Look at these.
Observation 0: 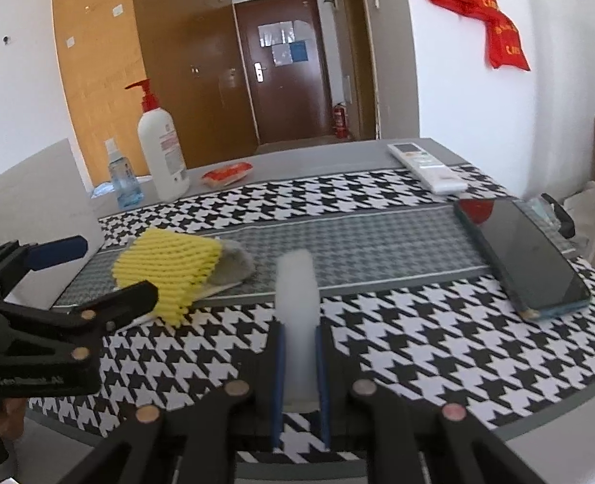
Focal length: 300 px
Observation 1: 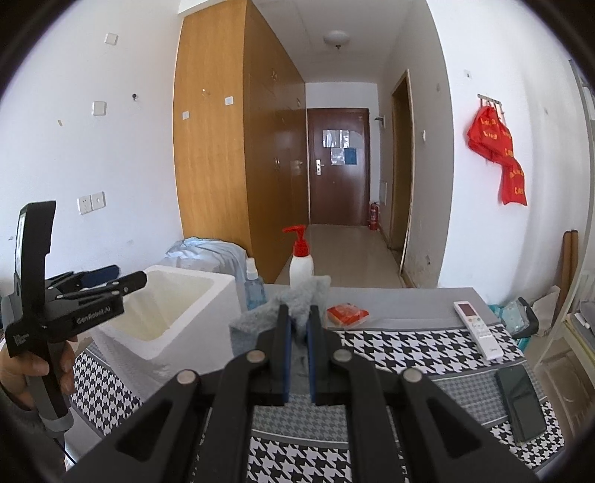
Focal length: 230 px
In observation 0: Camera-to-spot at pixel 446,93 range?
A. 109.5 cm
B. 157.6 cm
A.

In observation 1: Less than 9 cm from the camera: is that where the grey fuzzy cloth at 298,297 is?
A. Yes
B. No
B.

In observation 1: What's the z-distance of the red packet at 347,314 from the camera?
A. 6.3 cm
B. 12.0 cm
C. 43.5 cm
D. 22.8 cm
C.

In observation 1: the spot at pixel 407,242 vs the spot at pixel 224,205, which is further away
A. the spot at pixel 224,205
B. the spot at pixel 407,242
B.

